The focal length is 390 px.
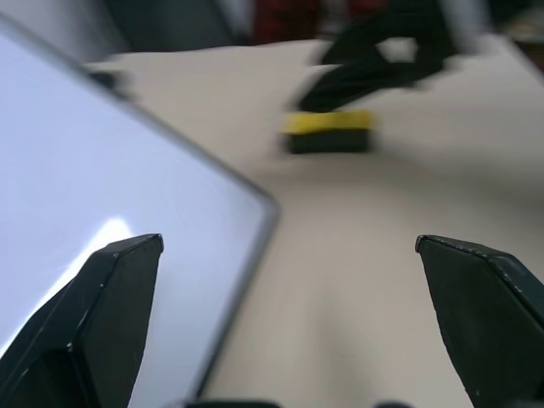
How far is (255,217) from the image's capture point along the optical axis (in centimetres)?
21.8

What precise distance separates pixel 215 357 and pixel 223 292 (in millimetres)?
30

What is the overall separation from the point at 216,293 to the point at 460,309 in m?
0.115

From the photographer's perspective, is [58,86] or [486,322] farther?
[58,86]

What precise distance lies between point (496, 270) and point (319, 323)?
0.377ft

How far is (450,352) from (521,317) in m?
0.025

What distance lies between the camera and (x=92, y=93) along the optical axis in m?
0.212

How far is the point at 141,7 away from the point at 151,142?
753 millimetres

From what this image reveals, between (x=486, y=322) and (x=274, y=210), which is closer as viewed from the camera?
(x=486, y=322)

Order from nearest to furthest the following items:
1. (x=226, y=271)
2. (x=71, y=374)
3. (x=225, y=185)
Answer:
(x=71, y=374) < (x=226, y=271) < (x=225, y=185)

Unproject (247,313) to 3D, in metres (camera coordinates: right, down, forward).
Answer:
(-0.012, 0.052, 0.182)

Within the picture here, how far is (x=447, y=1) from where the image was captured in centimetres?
21.2

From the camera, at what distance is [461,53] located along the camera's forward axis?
0.764 feet

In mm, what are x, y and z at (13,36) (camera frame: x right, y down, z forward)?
(-142, -92, 208)

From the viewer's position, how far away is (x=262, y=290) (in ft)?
0.632

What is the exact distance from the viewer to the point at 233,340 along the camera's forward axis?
0.558 feet

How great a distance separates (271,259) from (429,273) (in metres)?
0.119

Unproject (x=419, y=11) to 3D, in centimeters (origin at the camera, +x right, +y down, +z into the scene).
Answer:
(8.2, -10.8, 22.1)

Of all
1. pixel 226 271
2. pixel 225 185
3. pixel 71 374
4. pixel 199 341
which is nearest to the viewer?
pixel 71 374

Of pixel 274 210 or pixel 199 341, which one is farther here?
pixel 274 210

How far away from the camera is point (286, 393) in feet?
0.499

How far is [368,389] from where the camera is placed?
15.0cm

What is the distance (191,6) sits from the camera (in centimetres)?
86.1
